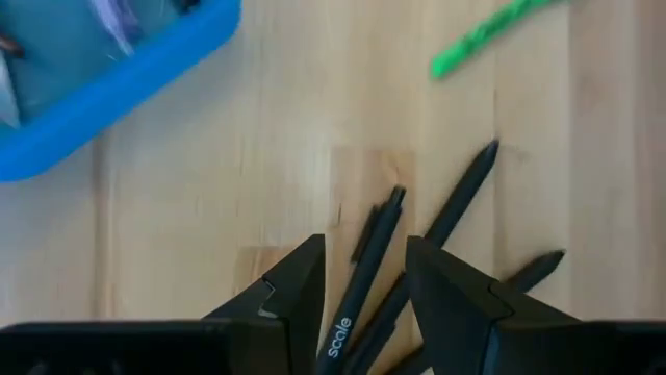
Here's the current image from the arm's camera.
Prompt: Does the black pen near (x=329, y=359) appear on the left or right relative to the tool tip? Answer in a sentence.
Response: Horizontally, the black pen near (x=329, y=359) is offset from the gripper to the left.

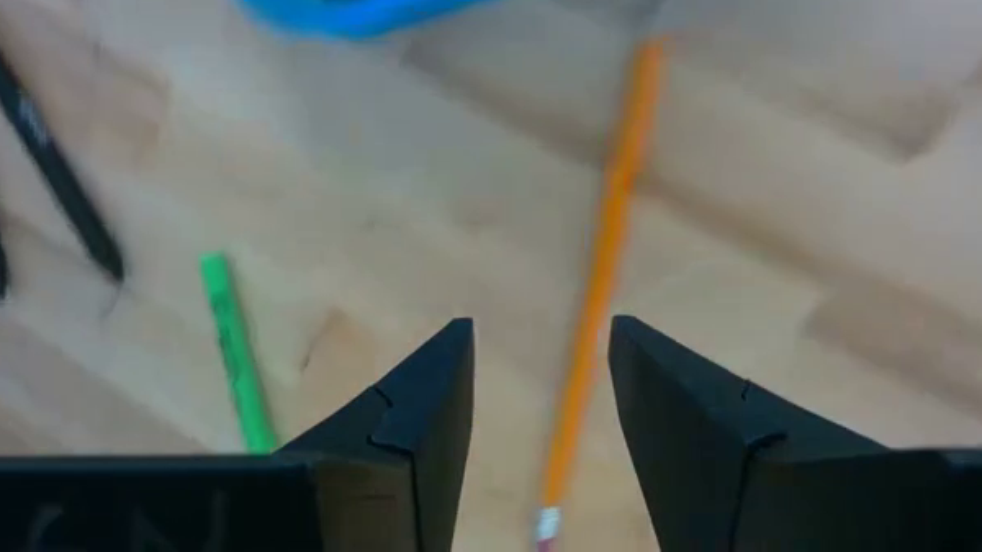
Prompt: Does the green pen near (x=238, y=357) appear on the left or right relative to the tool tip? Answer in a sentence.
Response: Horizontally, the green pen near (x=238, y=357) is offset from the gripper to the left.

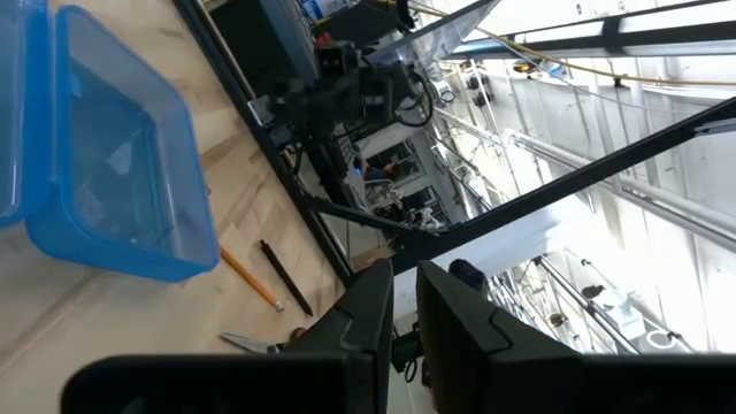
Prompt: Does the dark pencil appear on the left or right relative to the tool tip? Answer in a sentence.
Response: Horizontally, the dark pencil is offset from the gripper to the left.

